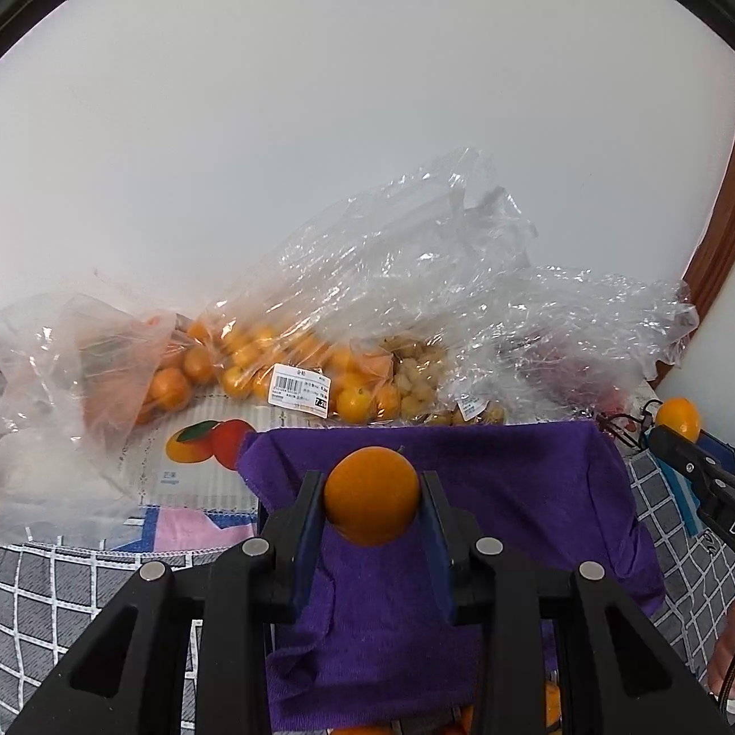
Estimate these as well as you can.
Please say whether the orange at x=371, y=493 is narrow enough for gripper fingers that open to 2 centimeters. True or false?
false
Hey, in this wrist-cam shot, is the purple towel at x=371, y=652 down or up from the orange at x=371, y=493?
down
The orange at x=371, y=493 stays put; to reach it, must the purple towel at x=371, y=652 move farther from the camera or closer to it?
closer
